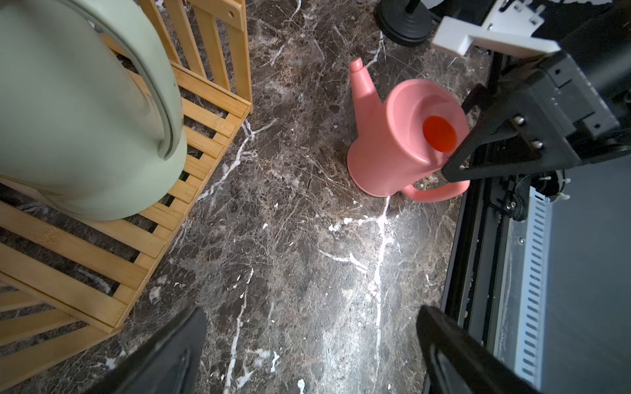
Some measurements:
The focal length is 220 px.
On which side, left or right, of the fingers is the pink watering can?

Right

Guess how far the pink watering can is from the lens.

8.6 in

Does the robot need to move its hand up or down, as its camera sees things, to point at the pink watering can?

Up

